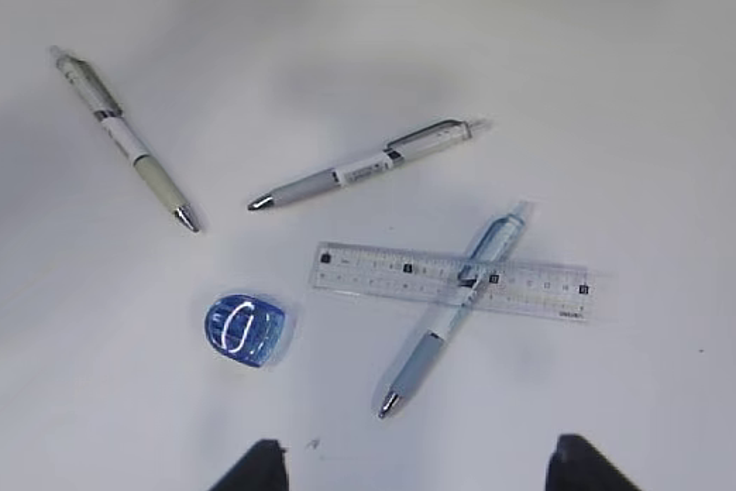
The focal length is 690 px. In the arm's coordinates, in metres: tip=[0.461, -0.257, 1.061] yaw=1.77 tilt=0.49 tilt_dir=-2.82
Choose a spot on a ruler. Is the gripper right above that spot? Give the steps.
Ruler: pixel (453, 280)
Spot straight below the gripper: (433, 384)
Offset right in the image ≈ 0.011 m
Offset up in the image ≈ 0.060 m
Image right, in the arm's axes = (cos(yaw), sin(yaw)) = (cos(1.77), sin(1.77)) = (-0.198, 0.980)
Image up, in the arm's axes = (-sin(yaw), cos(yaw)) = (-0.980, -0.198)
Move = offset right × image right + offset up × image up = 0.011 × (-0.198, 0.980) + 0.060 × (-0.980, -0.198) = (-0.061, -0.001) m
New position = tip + move = (0.461, -0.257) + (-0.061, -0.001) = (0.400, -0.258) m
Length of the move = √((-0.061)² + (-0.001)²) = 0.061 m
Lined up (within 0.02 m)? 0.061 ≥ 0.02, so no
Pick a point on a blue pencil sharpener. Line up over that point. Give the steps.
Blue pencil sharpener: pixel (250, 330)
Spot straight below the gripper: (433, 384)
Offset right in the image ≈ -0.102 m
Offset up in the image ≈ 0.031 m
Image right, in the arm's axes = (cos(yaw), sin(yaw)) = (cos(1.77), sin(1.77)) = (-0.198, 0.980)
Image up, in the arm's axes = (-sin(yaw), cos(yaw)) = (-0.980, -0.198)
Move = offset right × image right + offset up × image up = -0.102 × (-0.198, 0.980) + 0.031 × (-0.980, -0.198) = (-0.010, -0.106) m
New position = tip + move = (0.461, -0.257) + (-0.010, -0.106) = (0.451, -0.363) m
Length of the move = √((-0.010)² + (-0.106)²) = 0.106 m
Lined up to begin with (within 0.02 m)? 0.106 ≥ 0.02, so no
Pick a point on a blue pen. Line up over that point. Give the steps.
Blue pen: pixel (453, 311)
Spot straight below the gripper: (433, 384)
Offset right in the image ≈ 0.010 m
Offset up in the image ≈ 0.042 m
Image right, in the arm's axes = (cos(yaw), sin(yaw)) = (cos(1.77), sin(1.77)) = (-0.198, 0.980)
Image up, in the arm's axes = (-sin(yaw), cos(yaw)) = (-0.980, -0.198)
Move = offset right × image right + offset up × image up = 0.010 × (-0.198, 0.980) + 0.042 × (-0.980, -0.198) = (-0.043, 0.001) m
New position = tip + move = (0.461, -0.257) + (-0.043, 0.001) = (0.418, -0.256) m
Length of the move = √((-0.043)² + 0.001²) = 0.043 m
Lined up to begin with (within 0.02 m)? 0.043 ≥ 0.02, so no
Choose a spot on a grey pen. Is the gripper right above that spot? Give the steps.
Grey pen: pixel (358, 165)
Spot straight below the gripper: (433, 384)
Offset right in the image ≈ -0.044 m
Offset up in the image ≈ 0.127 m
Image right, in the arm's axes = (cos(yaw), sin(yaw)) = (cos(1.77), sin(1.77)) = (-0.198, 0.980)
Image up, in the arm's axes = (-sin(yaw), cos(yaw)) = (-0.980, -0.198)
Move = offset right × image right + offset up × image up = -0.044 × (-0.198, 0.980) + 0.127 × (-0.980, -0.198) = (-0.116, -0.068) m
New position = tip + move = (0.461, -0.257) + (-0.116, -0.068) = (0.345, -0.325) m
Length of the move = √((-0.116)² + (-0.068)²) = 0.134 m
Lined up (within 0.02 m)? 0.134 ≥ 0.02, so no
